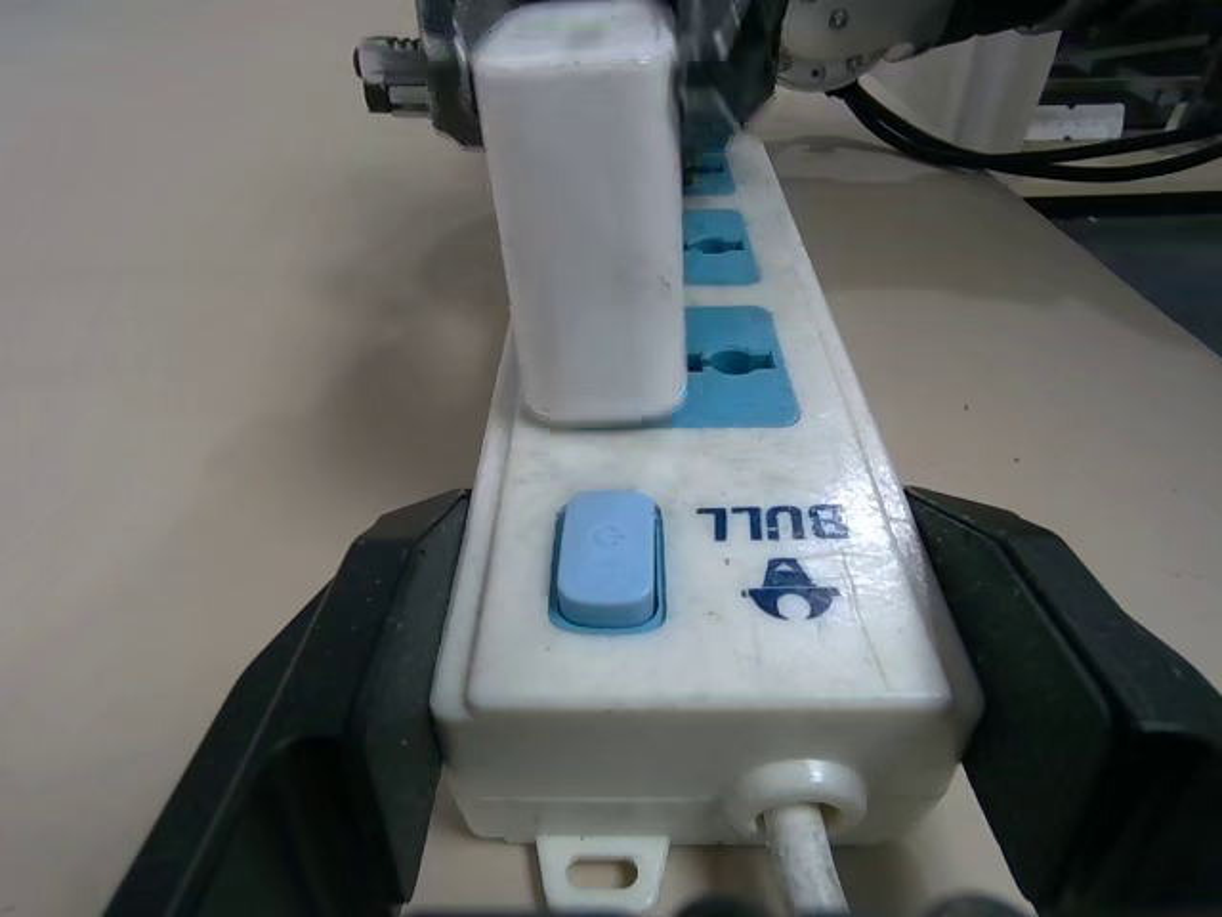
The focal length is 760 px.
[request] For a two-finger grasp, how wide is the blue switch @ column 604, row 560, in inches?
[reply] 0.5 inches
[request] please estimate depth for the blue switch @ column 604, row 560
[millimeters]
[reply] 85 millimeters
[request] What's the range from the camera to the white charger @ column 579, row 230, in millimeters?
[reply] 84 millimeters
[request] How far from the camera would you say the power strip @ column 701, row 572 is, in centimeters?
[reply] 8.7 centimeters
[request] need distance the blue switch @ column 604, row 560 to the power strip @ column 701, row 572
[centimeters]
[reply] 1.2 centimeters
